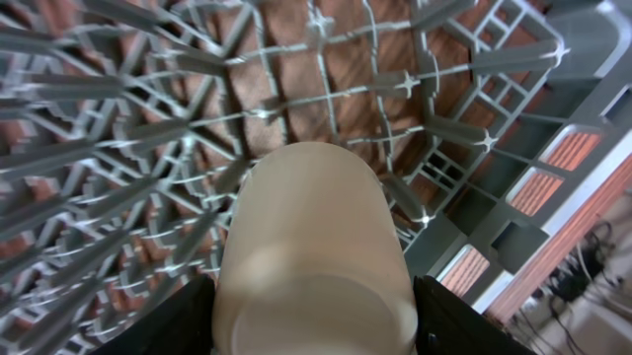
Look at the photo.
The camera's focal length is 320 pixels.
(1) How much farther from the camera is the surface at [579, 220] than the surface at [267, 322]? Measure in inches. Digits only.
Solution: 8.0
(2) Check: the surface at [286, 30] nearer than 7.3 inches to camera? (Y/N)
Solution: N
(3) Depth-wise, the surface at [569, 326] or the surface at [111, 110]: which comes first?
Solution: surface at [111, 110]
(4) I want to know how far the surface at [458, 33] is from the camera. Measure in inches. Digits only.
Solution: 9.1
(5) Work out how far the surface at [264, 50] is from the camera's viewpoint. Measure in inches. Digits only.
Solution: 9.1
